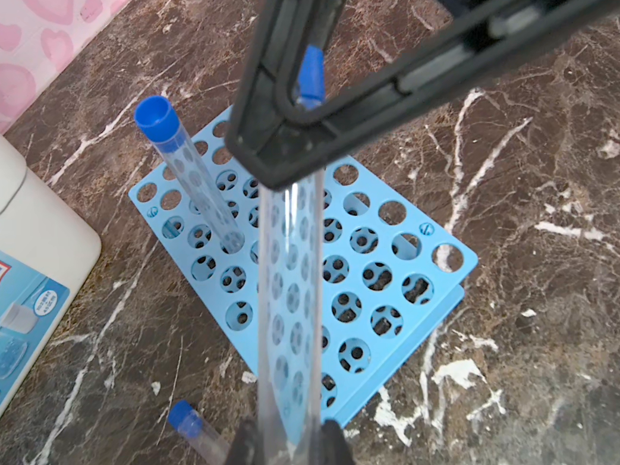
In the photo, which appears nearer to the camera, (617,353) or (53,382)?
(617,353)

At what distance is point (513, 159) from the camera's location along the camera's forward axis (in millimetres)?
307

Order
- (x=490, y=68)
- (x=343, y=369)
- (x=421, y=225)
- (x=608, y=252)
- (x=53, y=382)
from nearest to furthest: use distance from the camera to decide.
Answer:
1. (x=490, y=68)
2. (x=343, y=369)
3. (x=421, y=225)
4. (x=608, y=252)
5. (x=53, y=382)

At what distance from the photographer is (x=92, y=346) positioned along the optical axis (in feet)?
0.992

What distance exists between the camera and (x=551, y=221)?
0.282 m

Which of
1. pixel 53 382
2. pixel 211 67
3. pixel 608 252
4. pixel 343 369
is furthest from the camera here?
pixel 211 67

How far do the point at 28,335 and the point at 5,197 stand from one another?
10.3 centimetres

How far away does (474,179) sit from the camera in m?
0.306

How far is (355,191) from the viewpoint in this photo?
0.828ft

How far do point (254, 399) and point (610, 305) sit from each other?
0.741 feet

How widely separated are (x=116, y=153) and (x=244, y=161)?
1.196 feet

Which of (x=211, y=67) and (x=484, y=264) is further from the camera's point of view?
(x=211, y=67)

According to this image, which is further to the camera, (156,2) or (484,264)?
(156,2)

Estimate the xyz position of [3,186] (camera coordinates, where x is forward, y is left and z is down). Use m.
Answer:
(0.233, 0.188, -0.027)

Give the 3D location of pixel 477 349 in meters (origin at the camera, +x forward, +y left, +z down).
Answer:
(0.255, -0.101, 0.067)

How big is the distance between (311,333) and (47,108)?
495 mm

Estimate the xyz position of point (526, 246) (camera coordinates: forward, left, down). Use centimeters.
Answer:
(27.7, -14.4, 0.8)

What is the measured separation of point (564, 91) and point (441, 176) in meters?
0.120

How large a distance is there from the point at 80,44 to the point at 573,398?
62.9 cm

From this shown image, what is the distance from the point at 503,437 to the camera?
0.234 m

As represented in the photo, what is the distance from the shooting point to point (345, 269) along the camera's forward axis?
0.765ft

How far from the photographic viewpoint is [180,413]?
256 mm

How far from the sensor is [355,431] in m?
0.247
